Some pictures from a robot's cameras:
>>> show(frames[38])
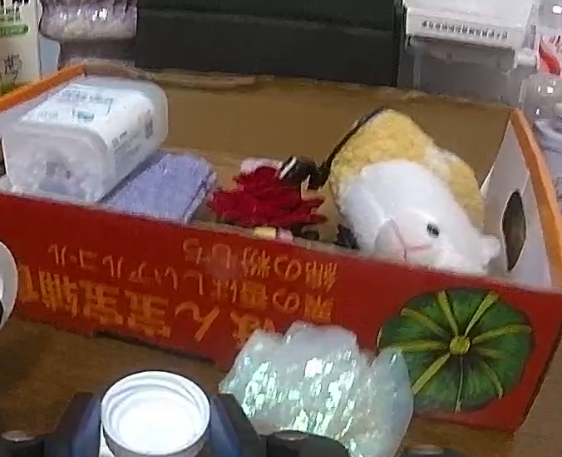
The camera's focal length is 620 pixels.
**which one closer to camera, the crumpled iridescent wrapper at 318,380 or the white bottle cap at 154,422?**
The white bottle cap.

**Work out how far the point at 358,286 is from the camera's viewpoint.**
8.6 inches.

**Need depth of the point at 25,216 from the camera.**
9.6 inches.

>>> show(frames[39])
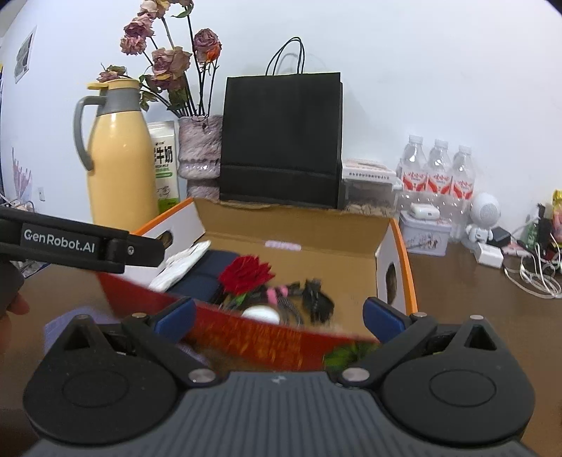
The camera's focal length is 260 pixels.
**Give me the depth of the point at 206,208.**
16.8 inches.

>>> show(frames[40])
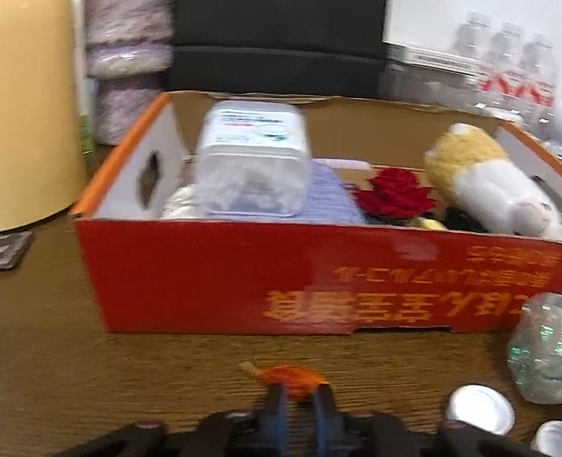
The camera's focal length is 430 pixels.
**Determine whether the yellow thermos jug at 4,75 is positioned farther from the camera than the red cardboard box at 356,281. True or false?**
True.

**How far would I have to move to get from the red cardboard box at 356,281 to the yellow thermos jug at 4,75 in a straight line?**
11.4 inches.

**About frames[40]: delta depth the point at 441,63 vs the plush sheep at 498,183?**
7.3 inches.

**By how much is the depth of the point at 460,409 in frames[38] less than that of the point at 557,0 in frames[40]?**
11.4 inches.

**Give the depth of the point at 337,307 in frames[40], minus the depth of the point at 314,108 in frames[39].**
-9.8 inches.

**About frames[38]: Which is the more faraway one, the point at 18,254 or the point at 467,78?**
The point at 467,78.

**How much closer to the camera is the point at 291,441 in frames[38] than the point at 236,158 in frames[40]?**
4.8 inches.

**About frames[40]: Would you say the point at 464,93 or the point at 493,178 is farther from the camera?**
The point at 464,93.

